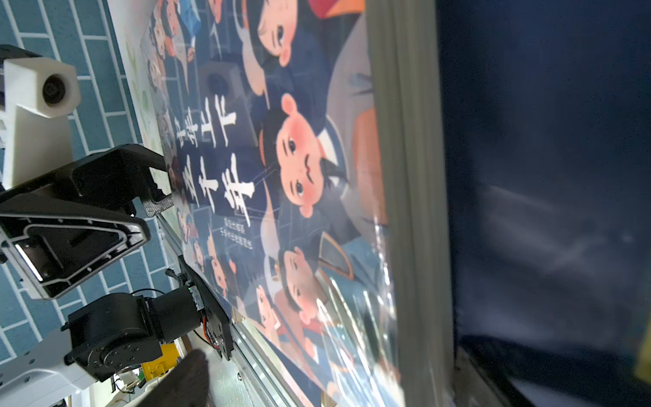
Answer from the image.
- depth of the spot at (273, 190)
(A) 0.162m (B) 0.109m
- B
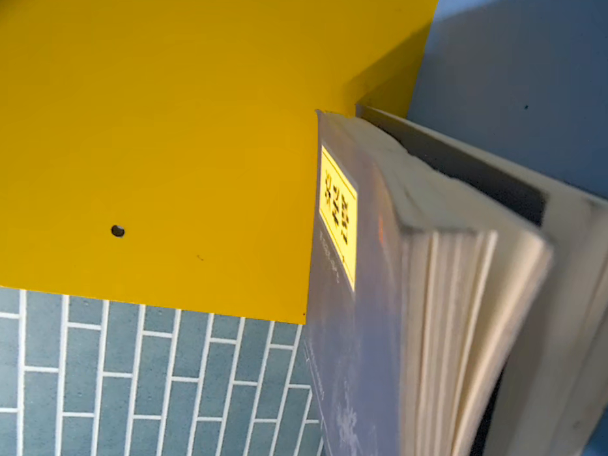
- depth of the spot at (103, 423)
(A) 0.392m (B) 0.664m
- B
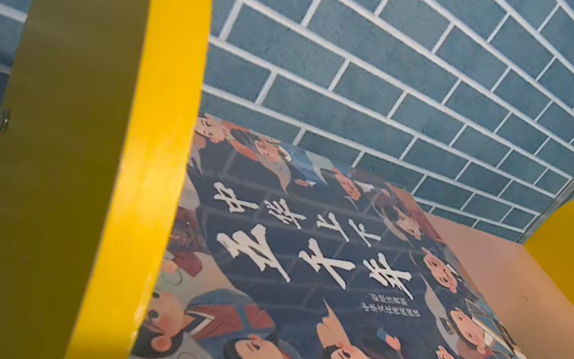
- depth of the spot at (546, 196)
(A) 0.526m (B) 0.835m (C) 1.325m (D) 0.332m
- B
